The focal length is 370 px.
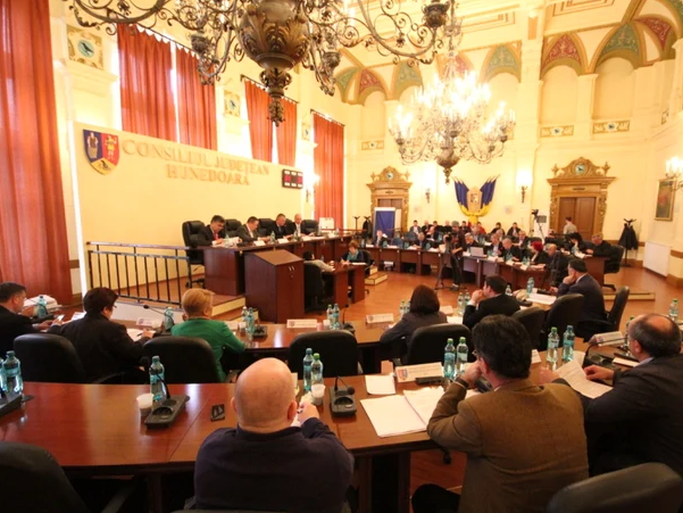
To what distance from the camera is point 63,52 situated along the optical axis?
5.88 metres

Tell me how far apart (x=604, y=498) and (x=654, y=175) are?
1342cm

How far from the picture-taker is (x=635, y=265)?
36.3 feet

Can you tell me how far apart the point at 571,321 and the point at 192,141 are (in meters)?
7.78

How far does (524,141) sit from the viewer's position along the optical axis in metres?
12.2

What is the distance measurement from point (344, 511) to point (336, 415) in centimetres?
55

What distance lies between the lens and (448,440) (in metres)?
1.32

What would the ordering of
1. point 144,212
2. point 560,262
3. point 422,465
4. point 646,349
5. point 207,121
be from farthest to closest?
point 207,121, point 144,212, point 560,262, point 422,465, point 646,349

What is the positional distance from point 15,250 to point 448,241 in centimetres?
746

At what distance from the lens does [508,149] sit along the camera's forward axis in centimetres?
1257

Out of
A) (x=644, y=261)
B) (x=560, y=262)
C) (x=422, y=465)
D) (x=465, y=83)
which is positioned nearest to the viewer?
(x=422, y=465)

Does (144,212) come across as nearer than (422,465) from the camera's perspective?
No

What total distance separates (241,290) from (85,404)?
400 cm

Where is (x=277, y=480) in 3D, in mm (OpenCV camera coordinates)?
(-181, 644, 1077)

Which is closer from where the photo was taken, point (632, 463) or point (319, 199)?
point (632, 463)

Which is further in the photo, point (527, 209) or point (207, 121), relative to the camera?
point (527, 209)

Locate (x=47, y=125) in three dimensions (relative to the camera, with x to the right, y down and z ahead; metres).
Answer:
(-4.22, -1.88, 5.54)

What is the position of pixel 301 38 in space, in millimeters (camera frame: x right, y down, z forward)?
(-206, -1150, 1960)

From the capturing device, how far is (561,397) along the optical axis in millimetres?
1284

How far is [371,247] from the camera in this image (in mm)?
10548

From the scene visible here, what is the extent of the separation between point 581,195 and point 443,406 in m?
13.1

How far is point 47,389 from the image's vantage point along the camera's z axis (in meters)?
2.10

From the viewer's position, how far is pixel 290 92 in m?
11.5
